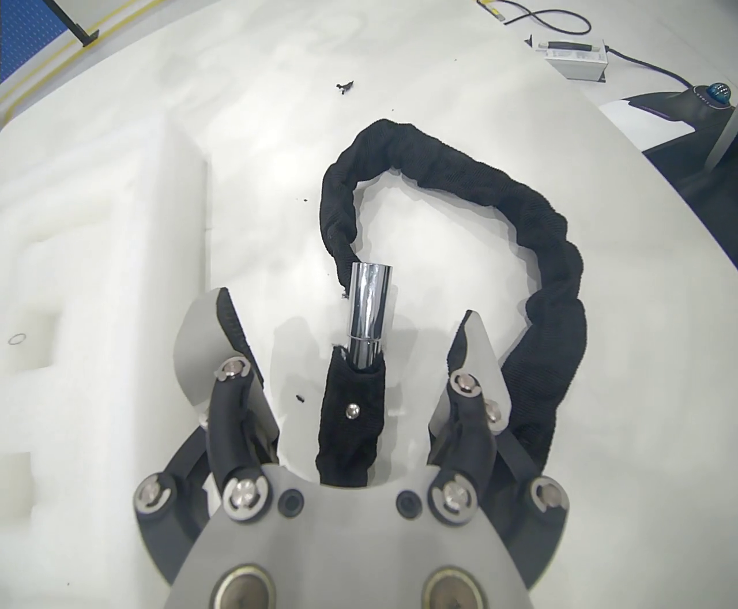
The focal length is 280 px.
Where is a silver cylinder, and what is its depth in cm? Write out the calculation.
Pixel: (370, 279)
Edges: (358, 369), (372, 264)
Size in pixels = √((372 - 358)² + (369 - 264)²) = 106 px
Actual size ≈ 4.6 cm
Distance from the camera = focal length · actual size / size in pixels = 280 · 4.6 / 106 = 12.2 cm
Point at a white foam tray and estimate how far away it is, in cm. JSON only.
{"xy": [104, 241], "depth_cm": 16.6}
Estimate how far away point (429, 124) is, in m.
0.196
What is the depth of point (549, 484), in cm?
6.9
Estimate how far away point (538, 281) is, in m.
0.147
